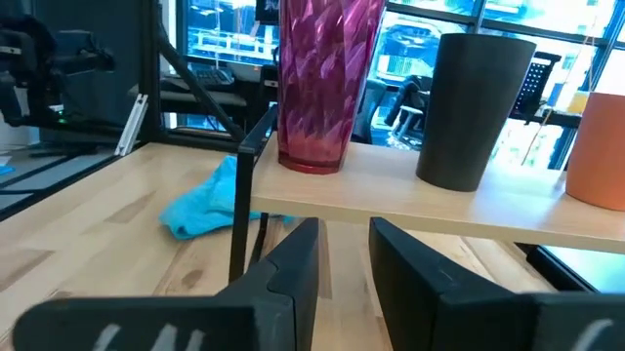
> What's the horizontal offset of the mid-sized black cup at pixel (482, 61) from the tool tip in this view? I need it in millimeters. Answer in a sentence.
The arm's lateral step to align the jaws with the mid-sized black cup at pixel (482, 61) is 115 millimeters right.
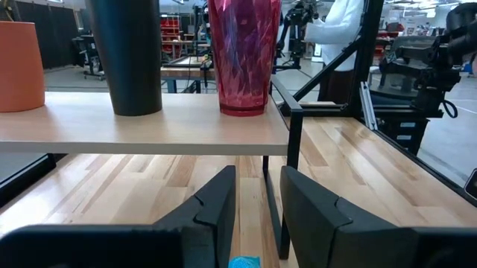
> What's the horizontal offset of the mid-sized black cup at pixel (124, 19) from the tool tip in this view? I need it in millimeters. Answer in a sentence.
The arm's lateral step to align the jaws with the mid-sized black cup at pixel (124, 19) is 128 millimeters left.
